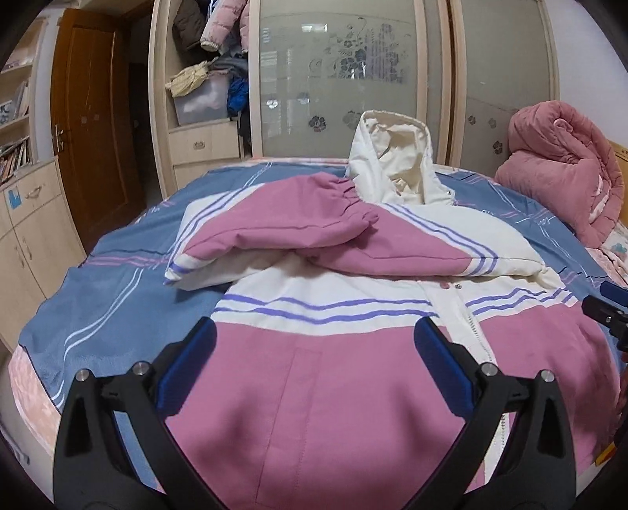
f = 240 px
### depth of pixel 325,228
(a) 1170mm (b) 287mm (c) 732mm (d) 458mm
(b)

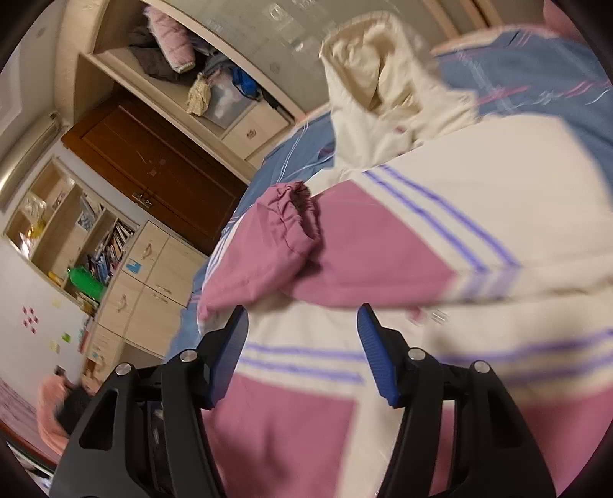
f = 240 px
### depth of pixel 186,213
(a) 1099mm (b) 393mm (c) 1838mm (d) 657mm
(c)

